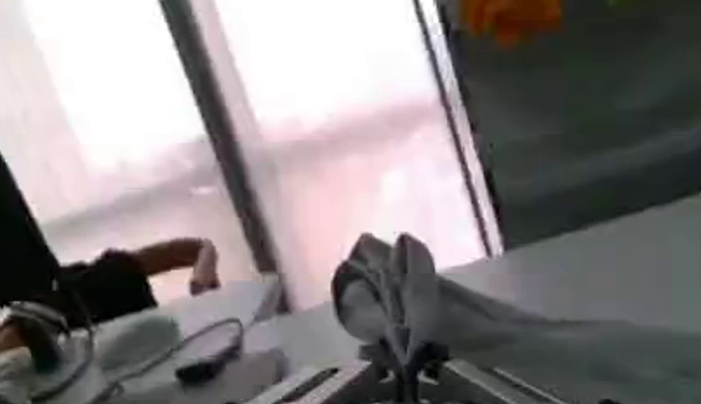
Question: Can you measure the spot at (341, 129) to the spot at (407, 187)? [cm]
Answer: 27

Question: Can you measure the spot at (552, 13) to the spot at (141, 276)? [cm]
Answer: 133

Question: Can you measure the spot at (378, 180) to the spot at (199, 82)? [cm]
Answer: 63

Question: What depth does the camera see the spot at (141, 276) at? [cm]
Answer: 173

Question: If I'm looking through this camera, how far away is the spot at (341, 129)? [cm]
Answer: 175

Question: So how far away from us is the spot at (378, 180) in this picture? [cm]
Answer: 177

Question: camera to the spot at (552, 13) distance pls
[cm]
Answer: 106

Question: Estimate how far from the lens the spot at (407, 187) is. [cm]
Answer: 176

